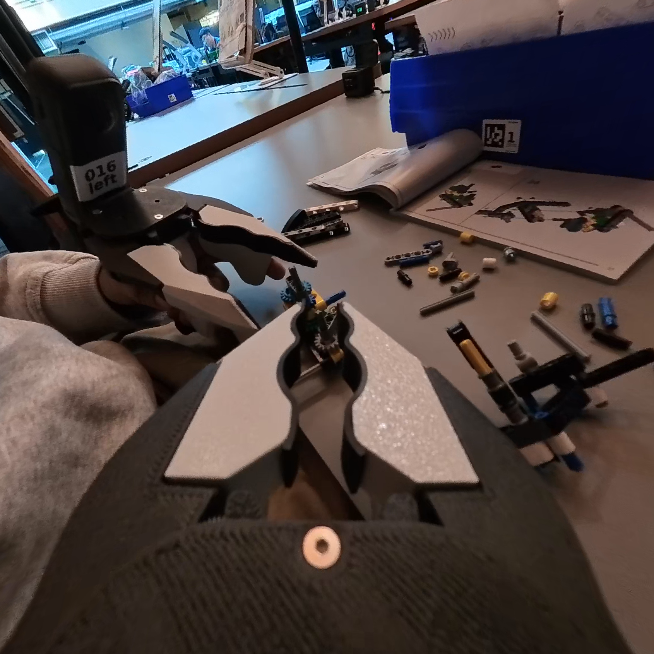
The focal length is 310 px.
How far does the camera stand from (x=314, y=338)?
0.645ft

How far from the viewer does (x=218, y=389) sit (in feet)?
0.277

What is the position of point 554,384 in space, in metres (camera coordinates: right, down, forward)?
(0.105, 0.027, 0.146)

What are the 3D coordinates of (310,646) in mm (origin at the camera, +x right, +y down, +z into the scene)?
(-2, 41, 39)

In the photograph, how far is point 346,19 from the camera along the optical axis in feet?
7.354

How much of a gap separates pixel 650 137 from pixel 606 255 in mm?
111

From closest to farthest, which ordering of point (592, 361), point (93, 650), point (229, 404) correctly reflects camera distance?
1. point (93, 650)
2. point (229, 404)
3. point (592, 361)

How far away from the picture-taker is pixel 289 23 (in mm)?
1423

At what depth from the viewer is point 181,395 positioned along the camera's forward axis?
83 mm

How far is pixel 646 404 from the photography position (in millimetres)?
143

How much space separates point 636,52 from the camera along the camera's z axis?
0.703 ft

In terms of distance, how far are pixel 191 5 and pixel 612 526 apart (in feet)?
22.203

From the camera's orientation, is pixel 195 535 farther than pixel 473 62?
No

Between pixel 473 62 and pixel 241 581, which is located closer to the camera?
pixel 241 581

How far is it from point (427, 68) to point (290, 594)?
0.436 m

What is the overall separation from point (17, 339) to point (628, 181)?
453mm

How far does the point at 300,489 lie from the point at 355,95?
2.913 ft

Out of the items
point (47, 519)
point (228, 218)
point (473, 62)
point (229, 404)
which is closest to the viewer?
point (229, 404)

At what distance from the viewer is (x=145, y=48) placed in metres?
4.507

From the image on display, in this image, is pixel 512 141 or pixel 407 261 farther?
pixel 512 141

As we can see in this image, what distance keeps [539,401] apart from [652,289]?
10.8 centimetres

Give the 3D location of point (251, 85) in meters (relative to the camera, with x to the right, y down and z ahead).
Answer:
(-0.332, -1.042, 1.367)

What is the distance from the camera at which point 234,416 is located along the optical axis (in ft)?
0.252
